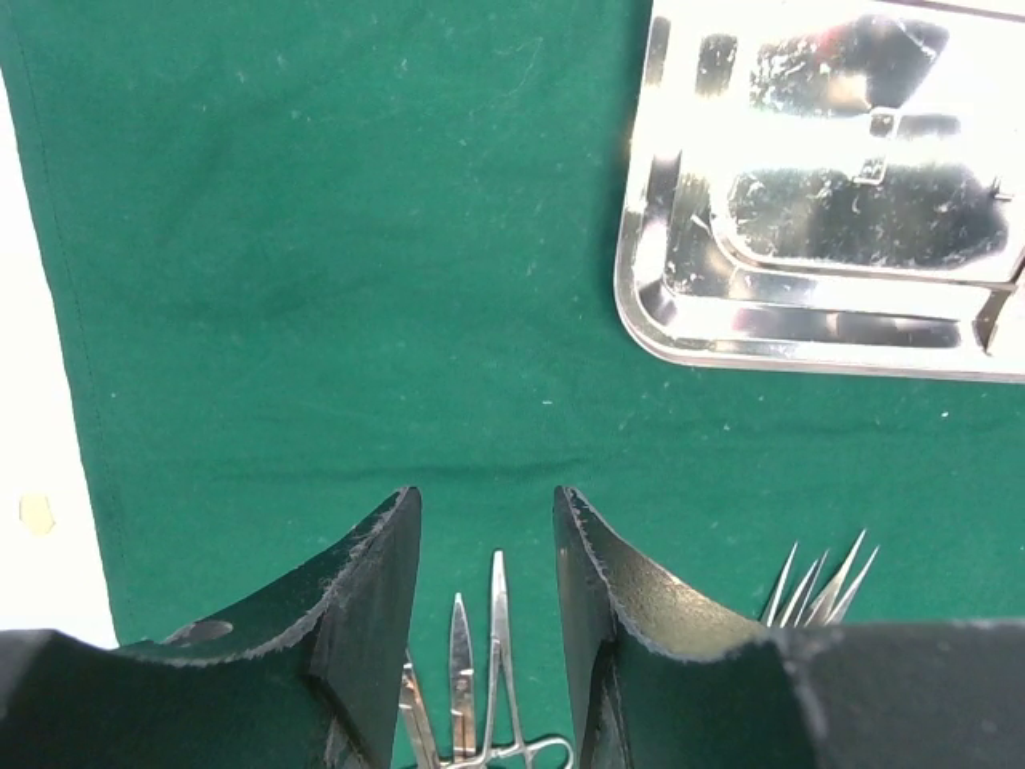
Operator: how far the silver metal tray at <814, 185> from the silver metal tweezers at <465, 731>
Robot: around 28.1 centimetres
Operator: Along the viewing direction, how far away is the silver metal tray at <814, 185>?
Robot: around 22.6 centimetres
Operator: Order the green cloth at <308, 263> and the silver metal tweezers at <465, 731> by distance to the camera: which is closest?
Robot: the green cloth
